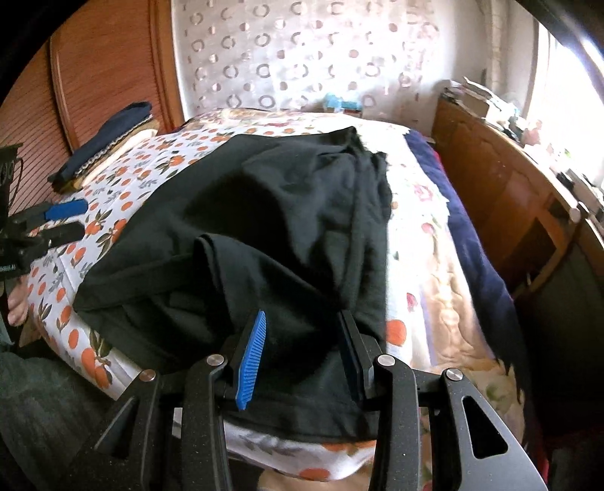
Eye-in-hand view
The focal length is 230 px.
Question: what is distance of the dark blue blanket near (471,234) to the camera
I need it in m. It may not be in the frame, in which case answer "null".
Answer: 0.582

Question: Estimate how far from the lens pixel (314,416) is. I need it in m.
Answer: 0.160

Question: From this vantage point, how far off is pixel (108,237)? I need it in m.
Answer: 0.268

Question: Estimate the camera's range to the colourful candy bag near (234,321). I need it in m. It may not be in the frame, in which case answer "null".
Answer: null

